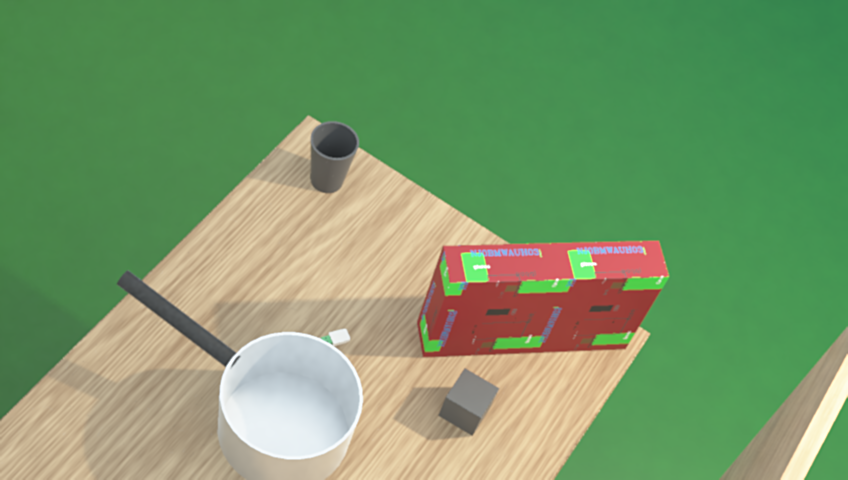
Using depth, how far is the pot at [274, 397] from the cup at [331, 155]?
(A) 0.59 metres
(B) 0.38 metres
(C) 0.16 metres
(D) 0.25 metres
B
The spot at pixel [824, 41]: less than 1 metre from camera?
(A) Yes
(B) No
B
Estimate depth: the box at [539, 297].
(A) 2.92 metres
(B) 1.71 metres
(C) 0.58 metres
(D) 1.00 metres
B
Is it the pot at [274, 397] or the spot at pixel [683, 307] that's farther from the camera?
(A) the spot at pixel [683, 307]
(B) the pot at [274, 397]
A
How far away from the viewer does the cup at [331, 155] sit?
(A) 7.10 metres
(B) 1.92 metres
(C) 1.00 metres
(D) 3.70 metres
B
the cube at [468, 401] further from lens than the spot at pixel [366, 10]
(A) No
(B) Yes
A
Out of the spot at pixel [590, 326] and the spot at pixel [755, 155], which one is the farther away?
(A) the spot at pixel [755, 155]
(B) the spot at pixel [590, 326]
A
